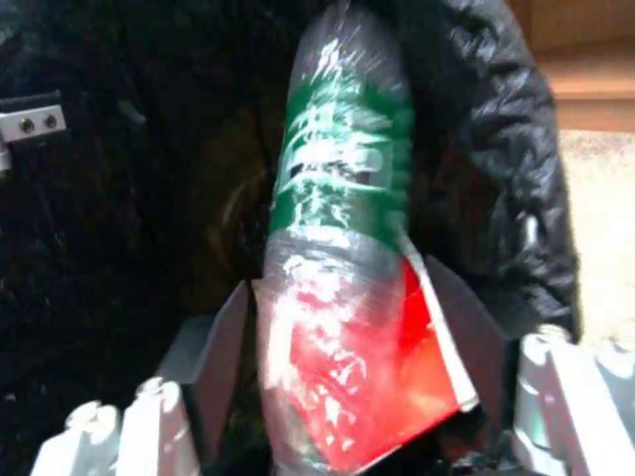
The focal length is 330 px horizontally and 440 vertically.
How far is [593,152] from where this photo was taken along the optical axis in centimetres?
63.3

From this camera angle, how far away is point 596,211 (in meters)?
0.527

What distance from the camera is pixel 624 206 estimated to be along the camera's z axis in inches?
20.21

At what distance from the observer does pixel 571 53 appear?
81.5 cm

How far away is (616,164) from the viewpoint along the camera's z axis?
23.18 inches

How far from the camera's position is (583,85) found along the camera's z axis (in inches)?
27.40

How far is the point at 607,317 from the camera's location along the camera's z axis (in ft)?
1.309

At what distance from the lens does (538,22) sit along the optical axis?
891mm

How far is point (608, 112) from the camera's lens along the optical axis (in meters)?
0.656
